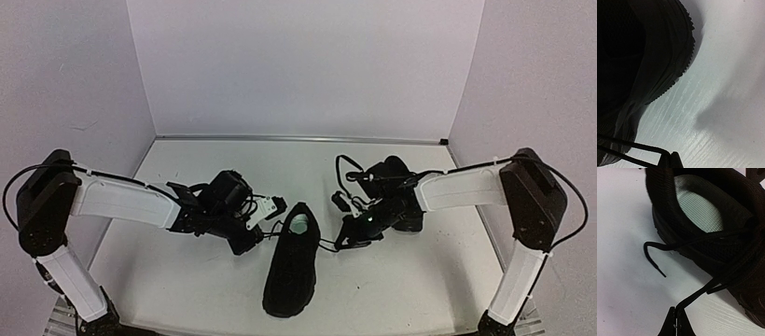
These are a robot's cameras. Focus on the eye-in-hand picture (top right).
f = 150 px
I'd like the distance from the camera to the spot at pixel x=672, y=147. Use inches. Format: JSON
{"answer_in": 5.4}

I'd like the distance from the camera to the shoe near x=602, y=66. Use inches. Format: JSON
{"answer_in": 2.6}

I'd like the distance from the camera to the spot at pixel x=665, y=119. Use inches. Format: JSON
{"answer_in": 5.4}

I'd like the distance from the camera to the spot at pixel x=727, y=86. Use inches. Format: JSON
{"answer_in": 4.3}

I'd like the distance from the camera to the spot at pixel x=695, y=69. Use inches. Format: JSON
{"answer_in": 4.7}

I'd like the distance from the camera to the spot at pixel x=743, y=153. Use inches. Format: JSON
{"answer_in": 4.2}

